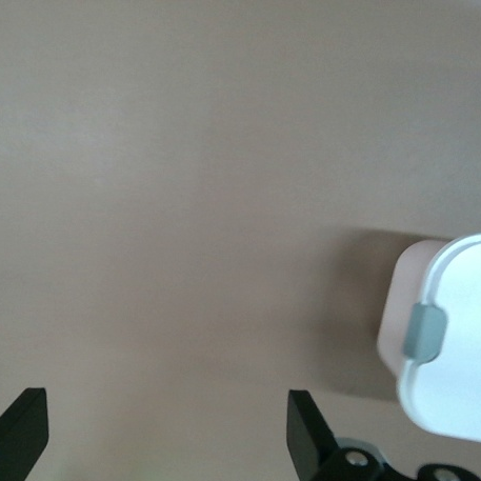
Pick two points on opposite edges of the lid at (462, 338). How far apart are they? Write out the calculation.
True span ≈ 23.4 cm
Opposite edges: (462, 239), (462, 437)
Span in the image = 437 - 239 = 198 px
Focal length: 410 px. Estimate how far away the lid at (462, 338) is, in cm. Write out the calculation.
Depth = focal length * true span / span in the image = 410 * 23.4 / 198 = 48.5 cm
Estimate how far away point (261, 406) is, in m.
0.637
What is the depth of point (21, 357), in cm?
64.1
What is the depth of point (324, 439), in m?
0.116
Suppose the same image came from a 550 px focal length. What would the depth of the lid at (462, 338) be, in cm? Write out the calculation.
Depth = focal length * true span / span in the image = 550 * 23.4 / 198 = 65.0 cm
